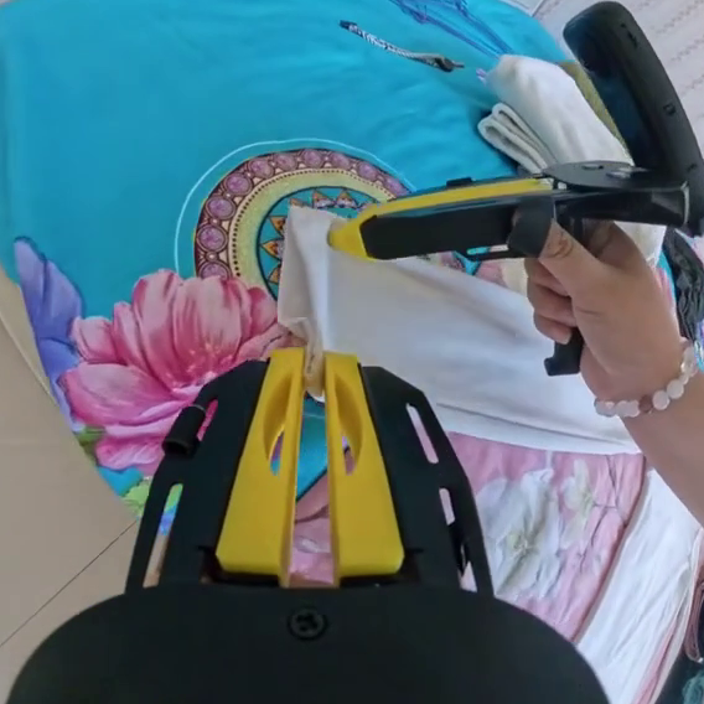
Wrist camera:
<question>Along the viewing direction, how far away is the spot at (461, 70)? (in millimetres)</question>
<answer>About 476 millimetres</answer>
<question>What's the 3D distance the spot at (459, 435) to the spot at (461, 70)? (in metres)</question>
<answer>About 0.61 metres</answer>
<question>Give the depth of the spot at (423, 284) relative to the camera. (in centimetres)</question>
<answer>About 27 centimetres</answer>
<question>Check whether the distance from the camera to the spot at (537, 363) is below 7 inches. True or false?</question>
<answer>False</answer>
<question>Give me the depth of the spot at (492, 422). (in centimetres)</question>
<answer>About 27 centimetres</answer>
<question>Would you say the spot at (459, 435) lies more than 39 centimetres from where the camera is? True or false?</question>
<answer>False</answer>
